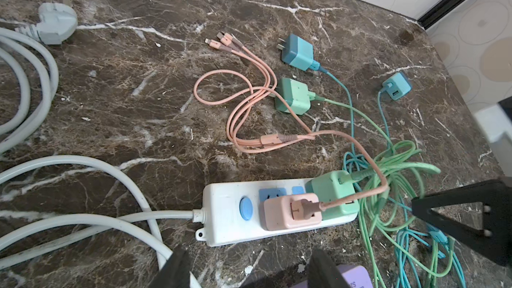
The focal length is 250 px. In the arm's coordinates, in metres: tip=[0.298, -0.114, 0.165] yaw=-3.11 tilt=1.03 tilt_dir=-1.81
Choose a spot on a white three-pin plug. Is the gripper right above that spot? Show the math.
White three-pin plug: pixel (58, 23)
Where the gripper would land: (173, 269)
Error right in the picture ~ -0.146 m
Error up in the picture ~ 0.201 m
Picture right, in the arm's axes = (cos(yaw), sin(yaw)) = (cos(-3.11), sin(-3.11)) = (-1.000, -0.032)
Picture up, in the arm's axes = (-sin(yaw), cos(yaw)) = (0.032, -1.000)
Move = error right * picture right + error up * picture up = -0.146 * (-1.000, -0.032) + 0.201 * (0.032, -1.000) = (0.152, -0.196) m
Goal = tip + move = (0.298, -0.114) + (0.152, -0.196) = (0.450, -0.310) m
Distance to move = sqrt(0.152**2 + (-0.196)**2) = 0.248 m
Lined up (within 0.02 m)? 0.248 >= 0.02, so no
